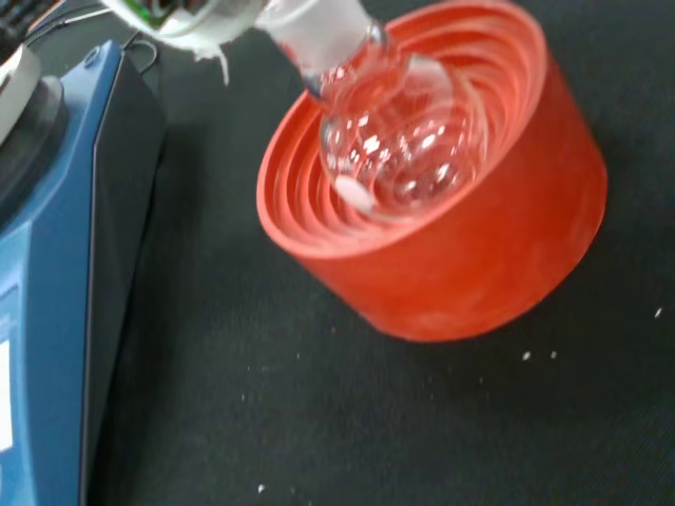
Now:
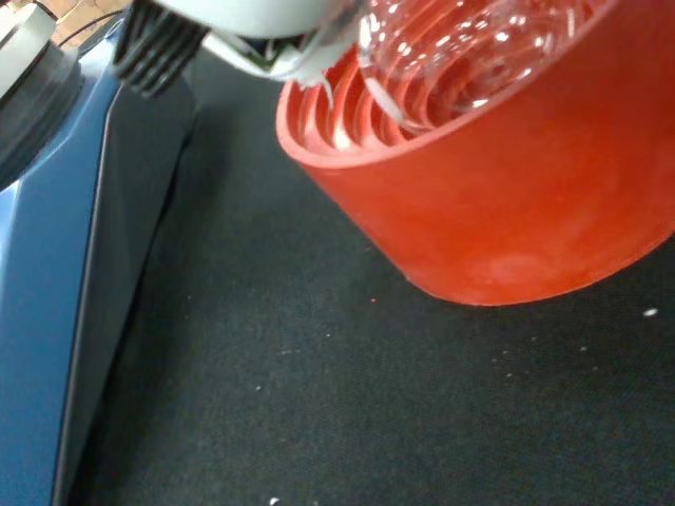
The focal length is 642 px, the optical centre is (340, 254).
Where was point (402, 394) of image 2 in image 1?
[355, 408]
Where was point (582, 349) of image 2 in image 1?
[480, 380]
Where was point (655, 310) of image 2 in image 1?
[529, 354]
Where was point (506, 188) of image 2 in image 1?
[427, 275]
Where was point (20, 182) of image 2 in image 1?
[30, 222]
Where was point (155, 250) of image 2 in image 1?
[141, 265]
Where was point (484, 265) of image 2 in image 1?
[414, 317]
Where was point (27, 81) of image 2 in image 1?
[23, 121]
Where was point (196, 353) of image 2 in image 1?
[188, 364]
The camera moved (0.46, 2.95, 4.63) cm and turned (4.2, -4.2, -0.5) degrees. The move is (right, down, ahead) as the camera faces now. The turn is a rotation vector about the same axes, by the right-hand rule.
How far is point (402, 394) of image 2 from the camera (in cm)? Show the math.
In image 1: (355, 408)
Lens distortion: small
With the camera's turn undone = (355, 408) rotated by (-4.2, 4.2, 0.5) degrees = (401, 460)
Disparity in y = 460 - 394 = 66 px
Pixels from centre = 460 - 254 = 206 px
Depth = (focal length * move down - pixels from centre * move ahead) / disparity = (642 * 2.95 - 206 * 4.63) / 66 = (1893.9 - 953.78) / 66 = 940.12 / 66 = 14.2 cm
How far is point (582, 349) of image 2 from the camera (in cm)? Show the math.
In image 1: (480, 380)
Lens distortion: small
With the camera's turn undone = (480, 380) rotated by (-4.2, 4.2, 0.5) degrees = (532, 434)
Disparity in y = 434 - 349 = 85 px
Pixels from centre = 434 - 254 = 180 px
Depth = (focal length * move down - pixels from centre * move ahead) / disparity = (642 * 2.95 - 180 * 4.63) / 85 = (1893.9 - 833.4) / 85 = 1060.5 / 85 = 12.5 cm
